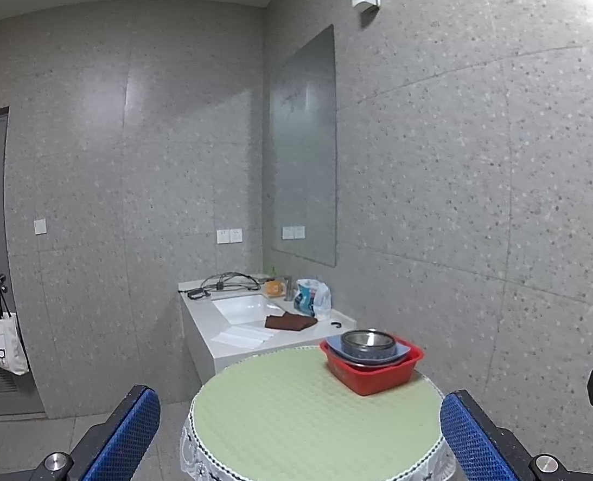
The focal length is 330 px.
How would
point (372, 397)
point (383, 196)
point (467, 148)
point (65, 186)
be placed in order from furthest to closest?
1. point (65, 186)
2. point (383, 196)
3. point (467, 148)
4. point (372, 397)

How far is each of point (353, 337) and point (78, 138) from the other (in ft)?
6.413

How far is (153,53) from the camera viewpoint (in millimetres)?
1840

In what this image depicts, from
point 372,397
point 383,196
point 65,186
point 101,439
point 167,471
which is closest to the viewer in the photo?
point 101,439

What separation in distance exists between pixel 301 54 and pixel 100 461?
6.356 feet

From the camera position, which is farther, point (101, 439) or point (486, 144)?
point (486, 144)

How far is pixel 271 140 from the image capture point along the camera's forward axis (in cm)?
209.3

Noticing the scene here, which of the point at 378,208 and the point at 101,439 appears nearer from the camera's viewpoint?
the point at 101,439

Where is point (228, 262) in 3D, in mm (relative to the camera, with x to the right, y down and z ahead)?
(-451, 145, 2207)

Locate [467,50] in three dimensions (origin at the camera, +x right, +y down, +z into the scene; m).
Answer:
(0.477, -0.569, 0.760)

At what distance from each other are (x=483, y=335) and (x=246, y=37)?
234.0 cm

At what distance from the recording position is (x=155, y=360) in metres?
2.021

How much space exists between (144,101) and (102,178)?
0.554 meters

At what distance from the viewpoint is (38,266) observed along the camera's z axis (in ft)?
5.375

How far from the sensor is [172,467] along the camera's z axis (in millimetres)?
1414

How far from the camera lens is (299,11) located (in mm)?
1632

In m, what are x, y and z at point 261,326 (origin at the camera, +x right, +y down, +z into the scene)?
(-0.153, 0.371, 1.408)

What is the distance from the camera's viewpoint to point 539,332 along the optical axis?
0.629 meters

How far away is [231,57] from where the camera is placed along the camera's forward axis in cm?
207.2

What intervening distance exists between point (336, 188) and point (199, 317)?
87.0cm

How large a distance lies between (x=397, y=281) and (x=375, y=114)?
622 millimetres

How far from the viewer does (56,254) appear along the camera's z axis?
169.3 centimetres

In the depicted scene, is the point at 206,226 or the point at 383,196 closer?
the point at 383,196
